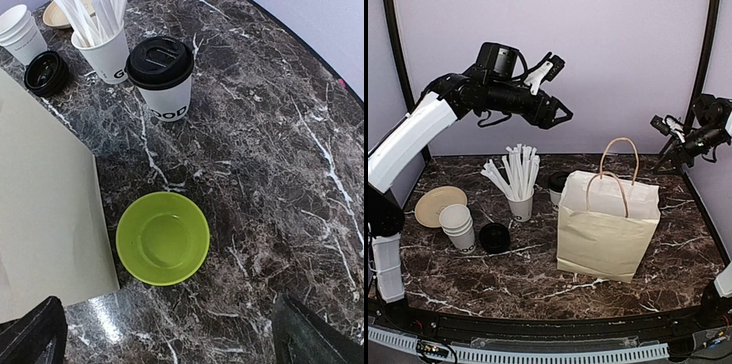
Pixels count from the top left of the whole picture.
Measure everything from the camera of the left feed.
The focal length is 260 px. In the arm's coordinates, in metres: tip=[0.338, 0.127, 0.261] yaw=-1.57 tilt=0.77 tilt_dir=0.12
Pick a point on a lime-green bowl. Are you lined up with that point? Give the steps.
Lime-green bowl: pixel (162, 237)
Where the gripper would land, going straight down: (191, 279)
Error right in the picture ≈ -0.038 m
Error up in the picture ≈ 0.058 m
Picture right, in the arm's axes = (cos(yaw), sin(yaw)) = (cos(-1.57), sin(-1.57)) = (0.001, -1.000)
Picture up, in the arm's axes = (-sin(yaw), cos(yaw)) = (1.000, 0.001)
Move = error right × picture right + error up × picture up = -0.038 × (0.001, -1.000) + 0.058 × (1.000, 0.001) = (0.058, 0.038) m
Goal = tip + move = (0.338, 0.127) + (0.058, 0.038) = (0.396, 0.165) m
Length of the move = √(0.058² + 0.038²) = 0.069 m
Lined up (within 0.02 m)? 0.069 ≥ 0.02, so no
